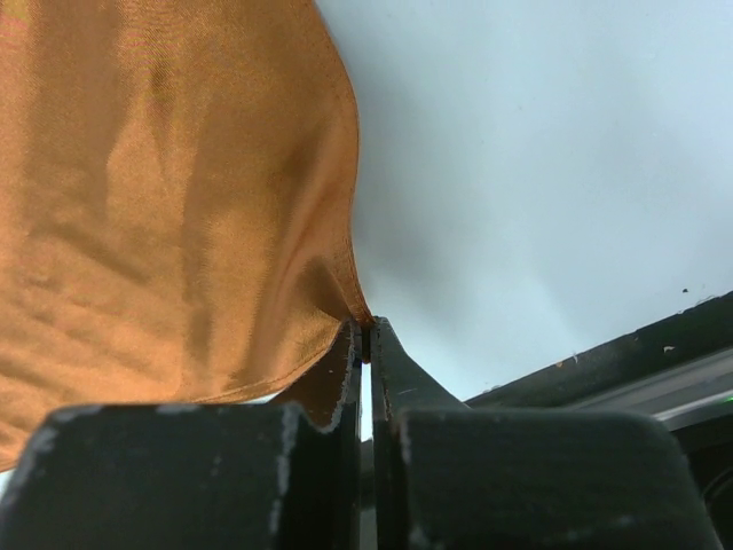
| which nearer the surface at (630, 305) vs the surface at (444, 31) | the surface at (444, 31) |
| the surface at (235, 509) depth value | 1.2 inches |
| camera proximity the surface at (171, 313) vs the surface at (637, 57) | the surface at (637, 57) |
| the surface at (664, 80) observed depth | 4.9 inches |
